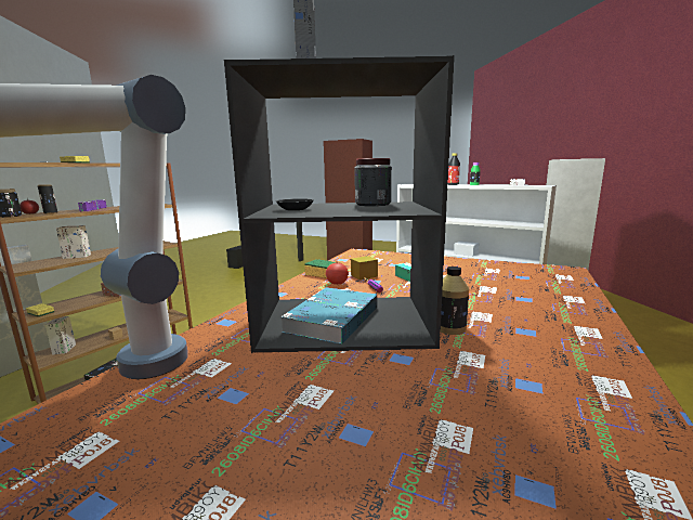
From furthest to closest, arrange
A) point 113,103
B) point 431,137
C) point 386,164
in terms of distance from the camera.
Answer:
1. point 386,164
2. point 431,137
3. point 113,103

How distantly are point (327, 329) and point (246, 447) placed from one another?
298 mm

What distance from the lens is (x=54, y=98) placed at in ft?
1.648

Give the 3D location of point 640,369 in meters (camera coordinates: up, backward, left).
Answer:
(-0.194, -0.626, -0.518)

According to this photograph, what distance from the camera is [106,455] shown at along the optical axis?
458 millimetres

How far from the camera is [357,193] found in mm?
826

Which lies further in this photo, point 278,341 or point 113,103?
point 278,341

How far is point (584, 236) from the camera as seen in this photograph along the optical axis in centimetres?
212.4

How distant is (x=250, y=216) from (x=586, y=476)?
24.83 inches

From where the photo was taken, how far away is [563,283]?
3.596 ft

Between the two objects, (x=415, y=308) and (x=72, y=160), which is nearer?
(x=415, y=308)

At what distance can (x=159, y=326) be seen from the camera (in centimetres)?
64.2

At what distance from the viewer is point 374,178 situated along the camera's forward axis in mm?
797

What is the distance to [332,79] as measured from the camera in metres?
0.686

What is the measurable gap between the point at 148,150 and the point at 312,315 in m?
0.437

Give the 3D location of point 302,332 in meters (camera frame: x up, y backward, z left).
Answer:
(-0.153, -0.758, 0.093)

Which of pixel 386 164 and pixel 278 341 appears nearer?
pixel 278 341

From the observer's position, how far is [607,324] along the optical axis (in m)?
0.807

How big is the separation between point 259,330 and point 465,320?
17.38 inches

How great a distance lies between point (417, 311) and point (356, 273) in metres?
0.339

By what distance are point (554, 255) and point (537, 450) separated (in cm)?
206.7

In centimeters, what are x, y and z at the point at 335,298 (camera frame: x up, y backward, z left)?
(-9.5, -87.6, 2.8)

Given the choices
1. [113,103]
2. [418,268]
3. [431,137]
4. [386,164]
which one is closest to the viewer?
[113,103]
